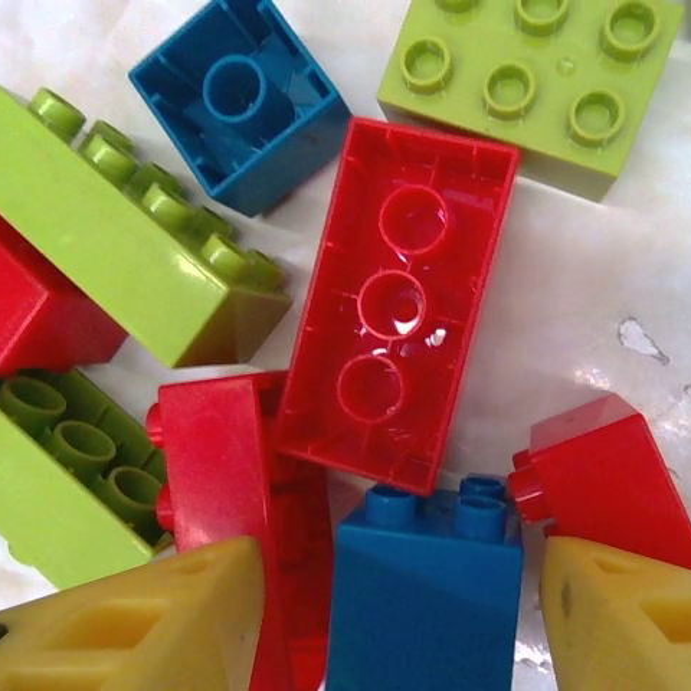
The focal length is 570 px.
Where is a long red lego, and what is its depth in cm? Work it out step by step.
Pixel: (421, 195)
Endpoints: (349, 471), (437, 133)
Apparent span = √((437 − 349)² + (471 − 133)²) = 349 px
True span ≈ 6.4 cm
Depth = focal length × true span / apparent span = 570 × 6.4 / 349 = 10.5 cm
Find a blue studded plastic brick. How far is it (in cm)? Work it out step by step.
Pixel: (426, 579)
Endpoints: (334, 578), (519, 592)
Apparent span = √((519 − 334)² + (592 − 578)²) = 186 px
True span ≈ 3.1 cm
Depth = focal length × true span / apparent span = 570 × 3.1 / 186 = 9.5 cm
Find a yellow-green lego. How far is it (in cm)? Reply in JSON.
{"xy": [110, 219], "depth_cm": 10.4}
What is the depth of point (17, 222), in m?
0.107
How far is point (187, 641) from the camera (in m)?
0.063
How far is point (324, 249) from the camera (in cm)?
10.5
